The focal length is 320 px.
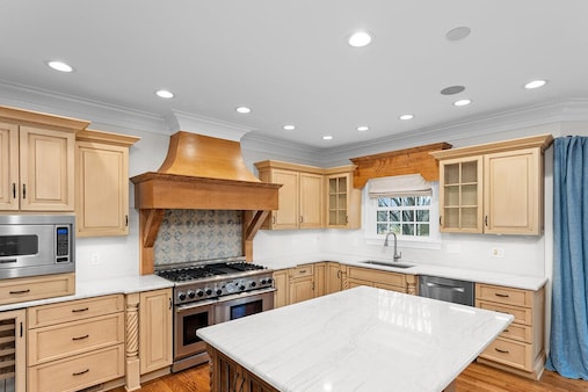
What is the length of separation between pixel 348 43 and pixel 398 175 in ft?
8.65

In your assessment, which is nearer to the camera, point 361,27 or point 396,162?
point 361,27

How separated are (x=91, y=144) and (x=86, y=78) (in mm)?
630

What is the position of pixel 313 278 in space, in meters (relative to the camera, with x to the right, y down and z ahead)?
(0.28, 1.18, 4.48)

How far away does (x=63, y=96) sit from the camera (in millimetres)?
3005

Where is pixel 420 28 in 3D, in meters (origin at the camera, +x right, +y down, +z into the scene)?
(0.73, -0.97, 1.89)

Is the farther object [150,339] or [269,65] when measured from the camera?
[150,339]

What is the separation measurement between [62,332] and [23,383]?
1.26 ft

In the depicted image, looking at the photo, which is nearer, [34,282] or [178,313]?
[34,282]

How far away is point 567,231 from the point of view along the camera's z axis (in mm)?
2998

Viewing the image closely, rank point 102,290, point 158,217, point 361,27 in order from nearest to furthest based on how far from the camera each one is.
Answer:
point 361,27
point 102,290
point 158,217

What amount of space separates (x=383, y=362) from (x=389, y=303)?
93 cm

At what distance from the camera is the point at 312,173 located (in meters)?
4.93

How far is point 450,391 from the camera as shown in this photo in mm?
2163

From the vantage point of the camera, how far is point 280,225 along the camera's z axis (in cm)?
448

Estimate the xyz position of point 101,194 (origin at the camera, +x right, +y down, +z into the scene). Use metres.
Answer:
(-1.79, -0.01, 3.05)

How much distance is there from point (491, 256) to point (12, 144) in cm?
455

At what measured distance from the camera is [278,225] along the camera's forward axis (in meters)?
4.47

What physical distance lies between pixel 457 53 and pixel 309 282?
3.24 m

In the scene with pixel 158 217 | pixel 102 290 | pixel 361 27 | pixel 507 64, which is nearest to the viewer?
pixel 361 27

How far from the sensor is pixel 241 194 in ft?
12.3

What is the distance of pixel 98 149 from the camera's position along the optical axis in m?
3.05

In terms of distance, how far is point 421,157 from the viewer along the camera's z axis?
161 inches
